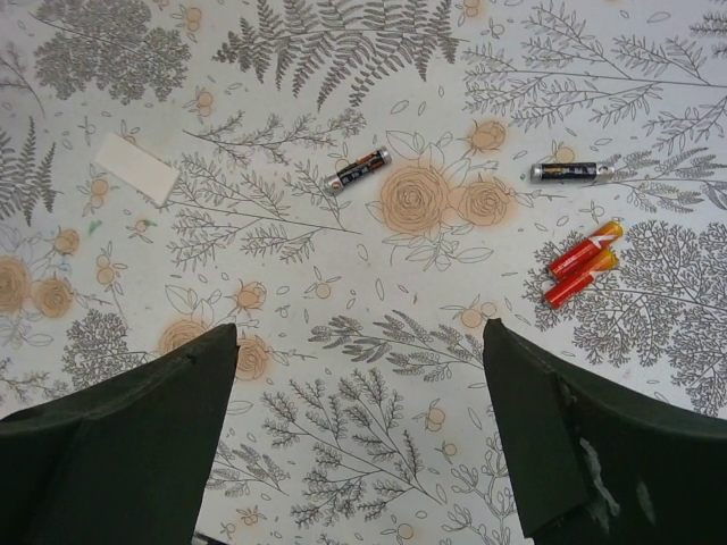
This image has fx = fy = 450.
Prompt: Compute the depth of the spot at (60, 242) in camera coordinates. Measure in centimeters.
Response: 30.4 cm

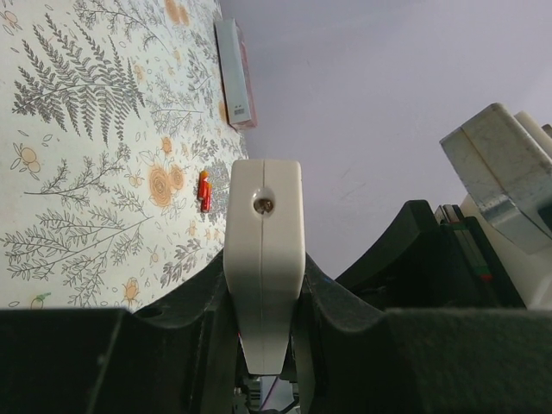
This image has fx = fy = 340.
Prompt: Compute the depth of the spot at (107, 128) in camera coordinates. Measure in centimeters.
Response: 29.0 cm

